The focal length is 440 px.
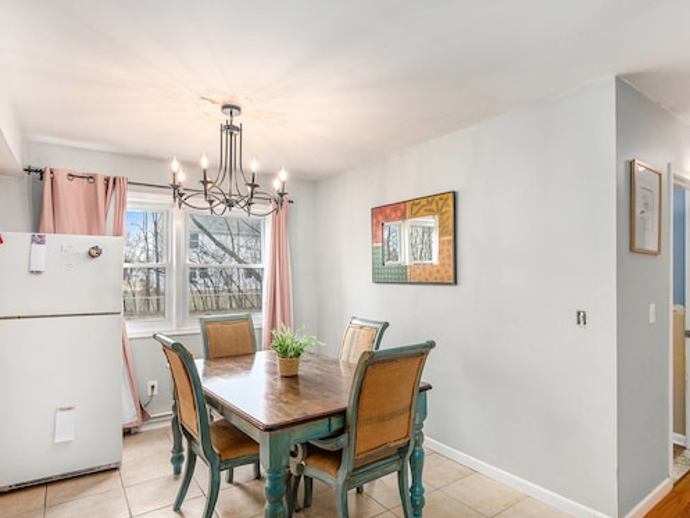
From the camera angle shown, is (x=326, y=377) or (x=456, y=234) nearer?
(x=326, y=377)

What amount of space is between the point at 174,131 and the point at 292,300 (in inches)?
86.2

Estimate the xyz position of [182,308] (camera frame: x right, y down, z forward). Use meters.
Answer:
(-1.55, 0.49, 4.33)

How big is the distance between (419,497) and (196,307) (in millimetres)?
2945

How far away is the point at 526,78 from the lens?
234 cm

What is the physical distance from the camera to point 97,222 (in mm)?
3774

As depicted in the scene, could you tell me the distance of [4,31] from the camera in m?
2.04

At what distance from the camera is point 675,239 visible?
11.8ft

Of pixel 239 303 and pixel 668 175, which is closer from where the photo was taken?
pixel 668 175

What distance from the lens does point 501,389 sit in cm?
280

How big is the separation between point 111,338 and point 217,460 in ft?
4.87

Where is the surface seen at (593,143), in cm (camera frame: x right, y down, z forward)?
(139, -64, 235)

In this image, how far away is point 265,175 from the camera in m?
4.77

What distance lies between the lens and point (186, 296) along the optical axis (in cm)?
437

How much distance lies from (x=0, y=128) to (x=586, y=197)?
3.20 m

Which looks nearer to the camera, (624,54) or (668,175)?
(624,54)

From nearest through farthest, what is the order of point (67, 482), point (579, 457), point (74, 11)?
point (74, 11) < point (579, 457) < point (67, 482)

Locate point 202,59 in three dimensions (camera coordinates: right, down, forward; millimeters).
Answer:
(-691, -975, 2226)

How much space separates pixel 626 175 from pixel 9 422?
13.1 ft

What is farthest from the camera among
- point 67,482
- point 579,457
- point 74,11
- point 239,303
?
point 239,303

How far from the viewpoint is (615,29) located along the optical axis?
1.83m

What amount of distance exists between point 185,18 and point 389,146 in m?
2.04

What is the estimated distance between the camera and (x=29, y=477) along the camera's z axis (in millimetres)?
2927
